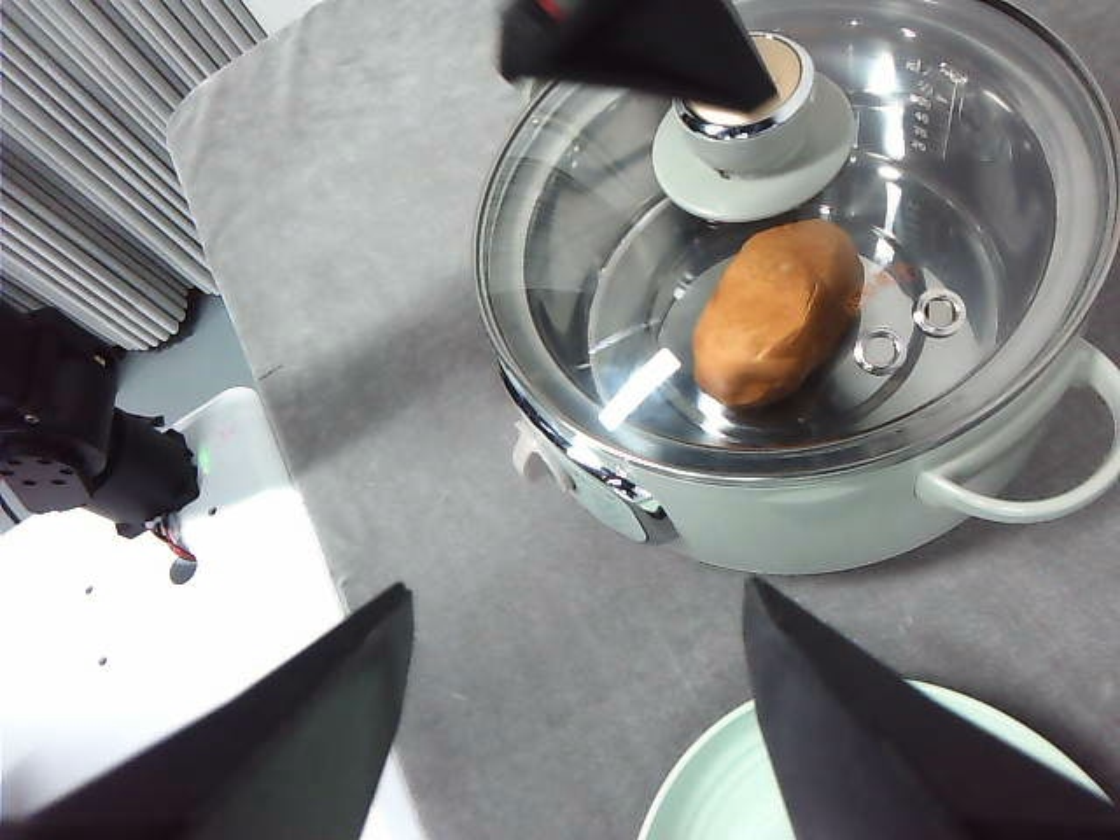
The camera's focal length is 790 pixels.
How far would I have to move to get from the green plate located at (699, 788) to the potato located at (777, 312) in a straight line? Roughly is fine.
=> Measured point to point, the green plate and the potato are 21 cm apart.
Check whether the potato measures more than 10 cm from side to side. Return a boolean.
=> False
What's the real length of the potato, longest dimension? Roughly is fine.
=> The overall length of the potato works out to 9 cm.
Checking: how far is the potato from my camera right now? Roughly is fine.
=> Looking through the camera, the potato is about 33 cm away.
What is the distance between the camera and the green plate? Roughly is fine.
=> Along the camera's viewing axis, the green plate is 34 cm out.
